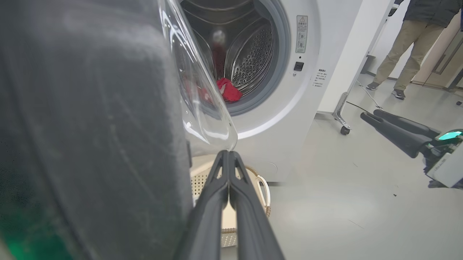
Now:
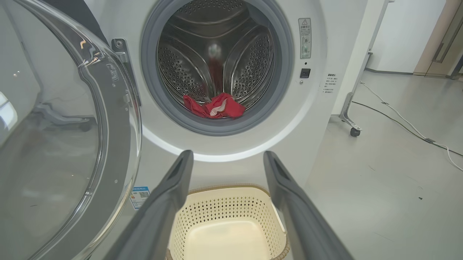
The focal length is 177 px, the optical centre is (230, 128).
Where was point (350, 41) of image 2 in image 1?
[342, 41]
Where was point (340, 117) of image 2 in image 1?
[333, 115]
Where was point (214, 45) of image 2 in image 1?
[219, 31]
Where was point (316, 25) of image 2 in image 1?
[312, 23]
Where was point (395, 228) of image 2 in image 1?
[366, 217]
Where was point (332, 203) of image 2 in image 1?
[312, 190]
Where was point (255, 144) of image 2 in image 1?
[247, 127]
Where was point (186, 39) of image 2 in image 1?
[193, 23]
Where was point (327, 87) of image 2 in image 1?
[317, 82]
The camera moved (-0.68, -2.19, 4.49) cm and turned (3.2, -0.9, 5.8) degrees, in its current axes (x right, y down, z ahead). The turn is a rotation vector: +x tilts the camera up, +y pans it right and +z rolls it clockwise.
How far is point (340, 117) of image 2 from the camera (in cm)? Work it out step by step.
Match in image 1: (333, 115)
Lens distortion: small
With the camera's turn undone = (333, 115) rotated by (-3.2, 0.9, -5.8) degrees = (335, 114)
Disparity in x = 335 − 340 = -5 px, too small to triangulate
Depth by eye ≈ 114.3 cm
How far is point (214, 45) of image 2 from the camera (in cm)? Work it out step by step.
Match in image 1: (219, 31)
Lens distortion: small
With the camera's turn undone = (219, 31) rotated by (-3.2, 0.9, -5.8) degrees = (213, 45)
Disparity in x = 213 − 214 = -1 px, too small to triangulate
Depth by eye ≈ 63.5 cm
